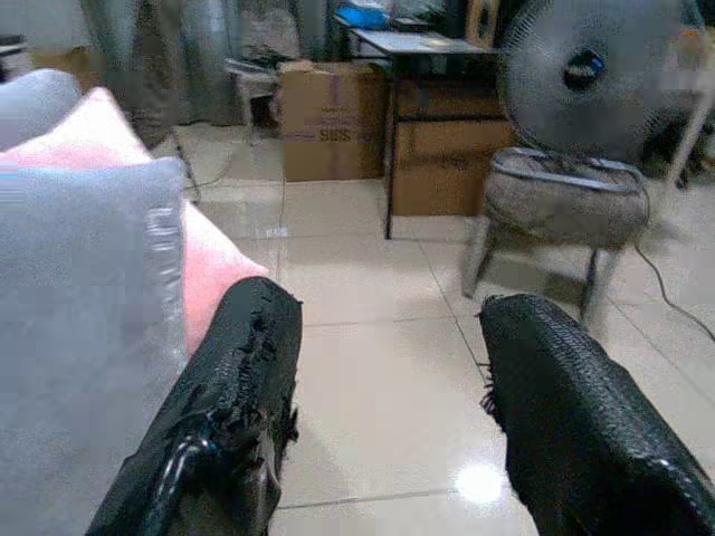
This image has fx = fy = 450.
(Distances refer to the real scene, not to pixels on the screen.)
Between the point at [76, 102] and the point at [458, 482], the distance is 102.5 cm.
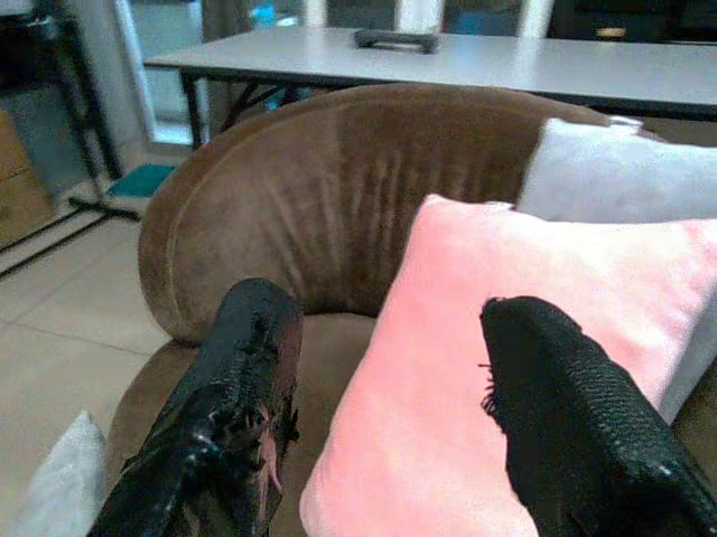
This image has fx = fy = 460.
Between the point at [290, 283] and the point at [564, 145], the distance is 45.4 cm.
